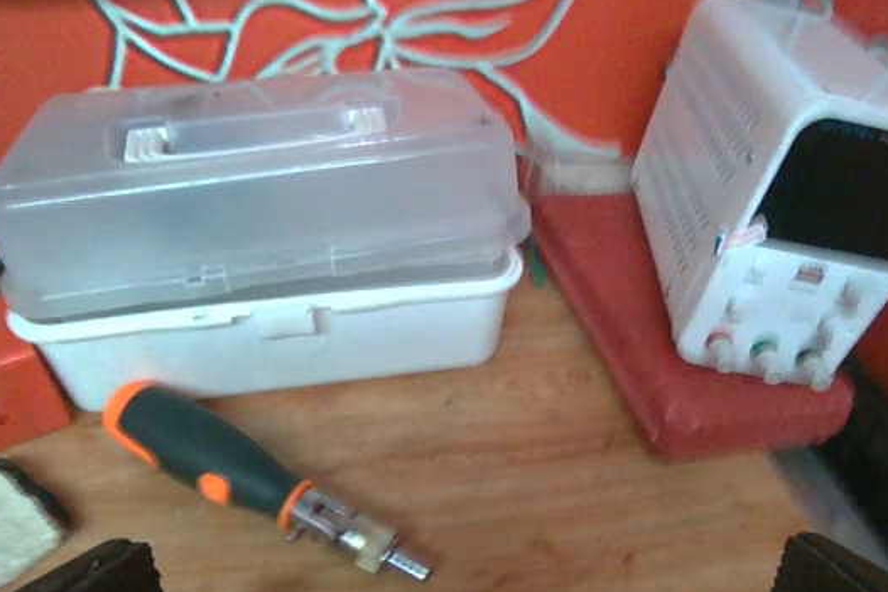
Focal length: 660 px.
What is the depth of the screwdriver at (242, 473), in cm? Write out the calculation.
Real span ≈ 18.3 cm
Endpoints: (112, 397), (422, 579)
Span in the image = sqrt((422 - 112)^2 + (579 - 397)^2) = 359 px
Distance = focal length * real span / span in the image = 660 * 18.3 / 359 = 33.6 cm
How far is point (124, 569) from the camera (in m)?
0.09
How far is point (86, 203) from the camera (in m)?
0.29
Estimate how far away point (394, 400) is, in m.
0.39
